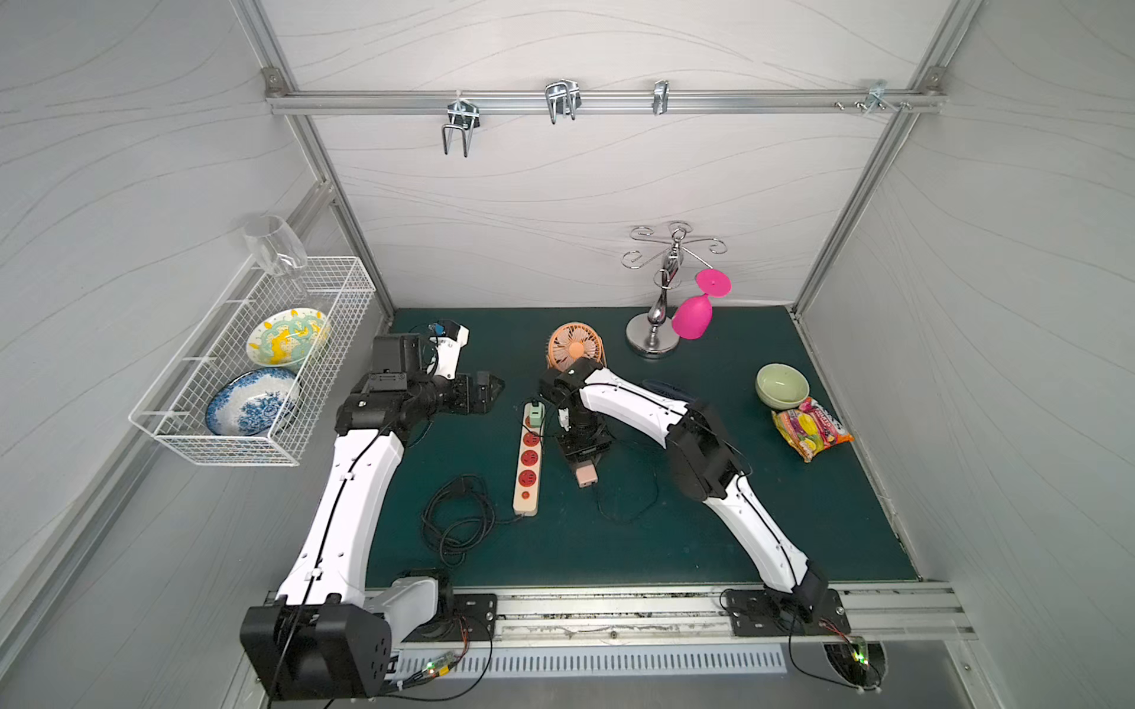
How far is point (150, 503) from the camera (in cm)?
59.2
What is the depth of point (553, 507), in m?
0.882
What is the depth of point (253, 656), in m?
0.373
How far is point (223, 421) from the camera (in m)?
0.609
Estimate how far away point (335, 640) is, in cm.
37.0
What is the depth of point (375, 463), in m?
0.478
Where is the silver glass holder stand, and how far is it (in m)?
(652, 335), 1.162 m
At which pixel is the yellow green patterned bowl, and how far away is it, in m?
(289, 338), 0.724 m
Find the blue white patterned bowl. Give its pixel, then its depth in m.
(254, 402), 0.643 m
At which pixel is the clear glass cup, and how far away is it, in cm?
(266, 236), 64.8 cm
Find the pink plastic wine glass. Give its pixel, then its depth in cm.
(692, 317), 99.9 cm
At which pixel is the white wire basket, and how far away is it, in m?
(256, 381), 0.642 m
